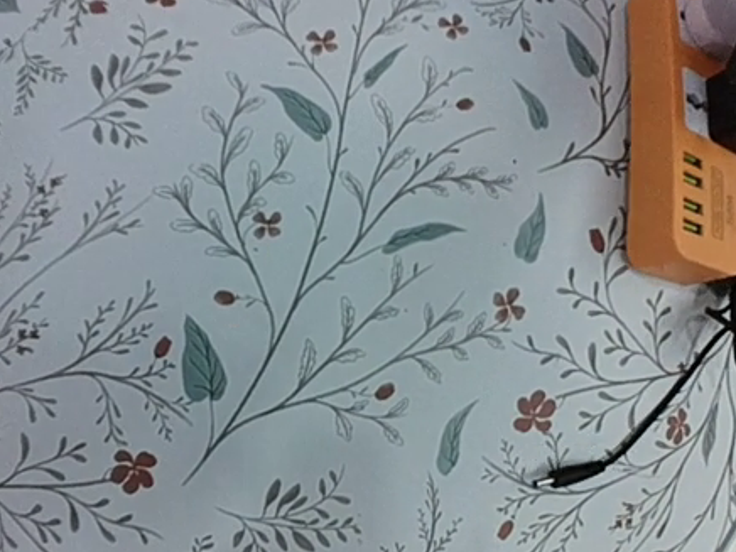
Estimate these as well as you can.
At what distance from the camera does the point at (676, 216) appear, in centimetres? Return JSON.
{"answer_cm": 21.4}

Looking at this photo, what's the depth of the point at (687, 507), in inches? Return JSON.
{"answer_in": 9.1}

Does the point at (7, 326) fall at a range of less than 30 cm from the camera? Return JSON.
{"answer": true}

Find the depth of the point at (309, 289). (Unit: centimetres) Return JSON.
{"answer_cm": 22.3}

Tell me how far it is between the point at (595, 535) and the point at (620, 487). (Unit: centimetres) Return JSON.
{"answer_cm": 2.5}

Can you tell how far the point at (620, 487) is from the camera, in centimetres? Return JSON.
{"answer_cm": 22.7}

